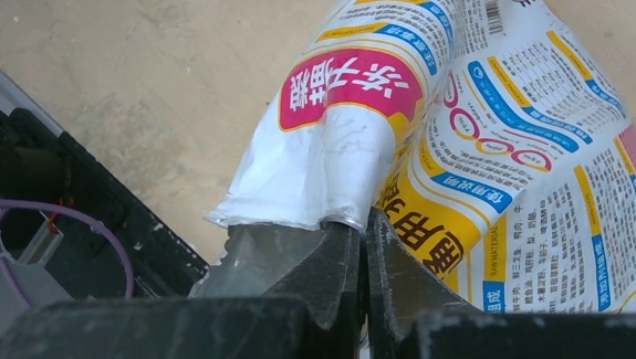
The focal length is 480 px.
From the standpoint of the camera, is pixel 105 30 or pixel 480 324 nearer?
pixel 480 324

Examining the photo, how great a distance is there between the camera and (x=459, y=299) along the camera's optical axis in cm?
7.7

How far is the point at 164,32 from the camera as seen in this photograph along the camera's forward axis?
533mm

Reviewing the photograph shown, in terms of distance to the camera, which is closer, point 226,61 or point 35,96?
point 226,61

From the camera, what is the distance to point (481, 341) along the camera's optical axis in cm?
3.1

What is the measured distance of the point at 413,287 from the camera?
85mm

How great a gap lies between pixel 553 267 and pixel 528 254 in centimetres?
2.0

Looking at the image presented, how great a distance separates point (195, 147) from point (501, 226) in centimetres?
38.3

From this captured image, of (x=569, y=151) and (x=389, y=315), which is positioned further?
(x=569, y=151)

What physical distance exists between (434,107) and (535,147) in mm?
59

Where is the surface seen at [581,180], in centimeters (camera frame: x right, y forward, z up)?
(12.6, 21.7, -0.1)

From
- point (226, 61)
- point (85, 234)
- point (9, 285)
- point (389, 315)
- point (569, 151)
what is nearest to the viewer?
point (389, 315)

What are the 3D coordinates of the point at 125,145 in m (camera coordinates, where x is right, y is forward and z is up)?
(-0.207, 0.543, 0.038)

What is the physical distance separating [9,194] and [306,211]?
424mm

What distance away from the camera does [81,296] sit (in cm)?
54.2

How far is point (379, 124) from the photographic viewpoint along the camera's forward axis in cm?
15.1

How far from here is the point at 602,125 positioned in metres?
0.248

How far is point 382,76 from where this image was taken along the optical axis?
0.165 meters

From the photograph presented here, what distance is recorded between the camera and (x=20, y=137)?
1.887ft

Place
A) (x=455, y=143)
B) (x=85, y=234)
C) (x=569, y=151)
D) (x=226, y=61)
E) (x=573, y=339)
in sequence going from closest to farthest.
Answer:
(x=573, y=339)
(x=455, y=143)
(x=569, y=151)
(x=226, y=61)
(x=85, y=234)

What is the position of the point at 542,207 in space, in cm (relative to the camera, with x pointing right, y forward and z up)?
(9.7, 19.9, -1.2)

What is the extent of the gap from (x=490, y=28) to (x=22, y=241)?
54.5 centimetres

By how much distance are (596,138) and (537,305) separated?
97mm
